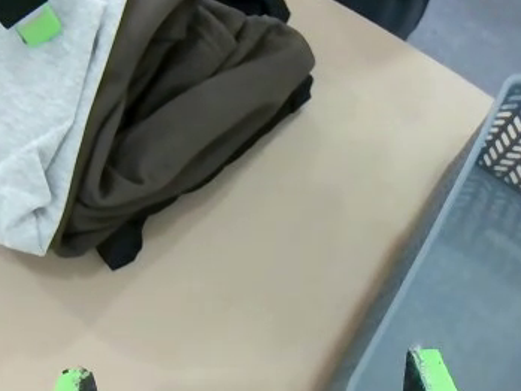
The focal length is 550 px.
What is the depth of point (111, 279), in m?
0.42
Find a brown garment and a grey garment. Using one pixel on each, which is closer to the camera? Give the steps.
Brown garment: pixel (202, 75), depth ≈ 36.4 cm
Grey garment: pixel (2, 105), depth ≈ 30.4 cm
Depths: 30.4 < 36.4
Closer to the camera: grey garment
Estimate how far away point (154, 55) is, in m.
0.33
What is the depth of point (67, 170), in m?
0.32
